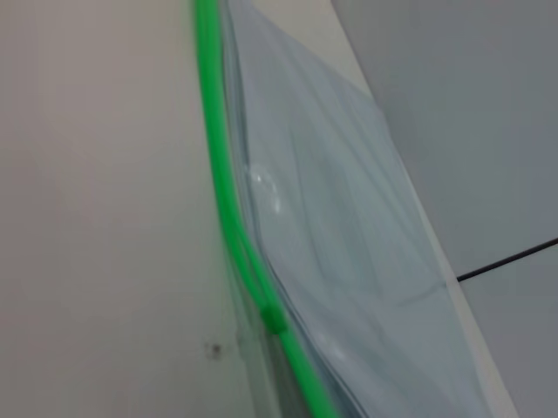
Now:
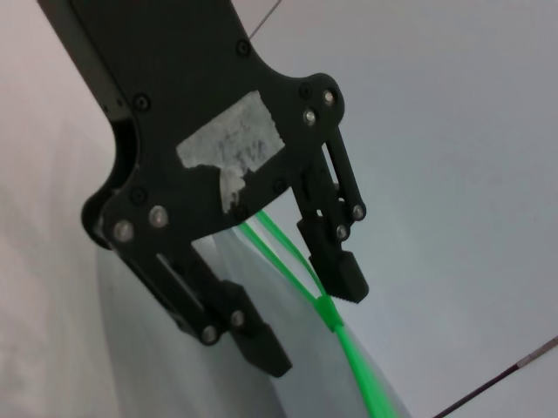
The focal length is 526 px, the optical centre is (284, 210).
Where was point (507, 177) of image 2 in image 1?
out of view
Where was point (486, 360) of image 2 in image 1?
out of view
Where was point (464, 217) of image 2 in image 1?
out of view
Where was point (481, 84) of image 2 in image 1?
out of view
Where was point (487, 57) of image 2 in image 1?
out of view
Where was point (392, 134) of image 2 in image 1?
out of view
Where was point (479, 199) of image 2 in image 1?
out of view
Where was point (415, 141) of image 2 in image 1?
out of view
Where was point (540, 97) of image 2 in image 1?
out of view
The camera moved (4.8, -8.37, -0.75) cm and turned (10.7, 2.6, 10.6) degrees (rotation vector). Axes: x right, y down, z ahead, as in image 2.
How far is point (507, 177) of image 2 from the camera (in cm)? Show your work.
In image 1: out of view, so can't triangulate
Depth: about 43.7 cm
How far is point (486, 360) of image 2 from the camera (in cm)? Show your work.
In image 1: out of view, so can't triangulate
Depth: about 42.3 cm
